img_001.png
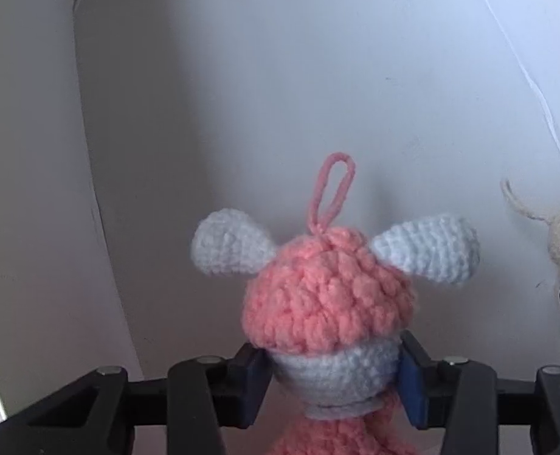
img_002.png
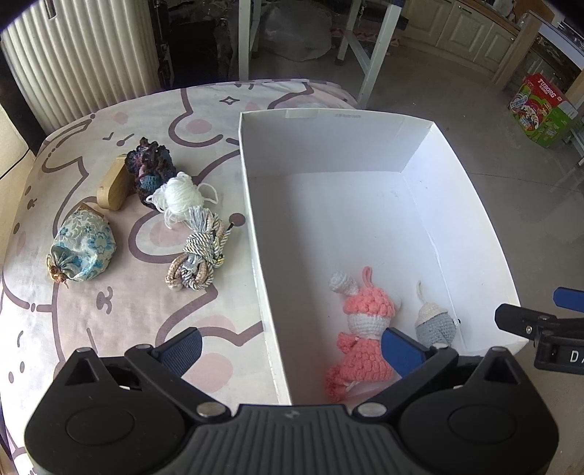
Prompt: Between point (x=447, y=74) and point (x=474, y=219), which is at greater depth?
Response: Point (x=447, y=74).

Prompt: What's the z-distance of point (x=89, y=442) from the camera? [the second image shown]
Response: Estimated at 38 mm.

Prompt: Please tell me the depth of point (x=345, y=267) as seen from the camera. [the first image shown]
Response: It's roughly 121 mm from the lens.

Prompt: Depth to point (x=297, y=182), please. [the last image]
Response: Close to 361 mm.

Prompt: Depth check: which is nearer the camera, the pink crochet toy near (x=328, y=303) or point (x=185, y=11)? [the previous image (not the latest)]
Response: The pink crochet toy near (x=328, y=303) sits closer.

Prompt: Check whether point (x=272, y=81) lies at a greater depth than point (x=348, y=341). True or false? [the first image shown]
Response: true

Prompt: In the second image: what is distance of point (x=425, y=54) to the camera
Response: Estimated at 1002 mm.

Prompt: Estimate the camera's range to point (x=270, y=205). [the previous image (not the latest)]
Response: 202 mm.

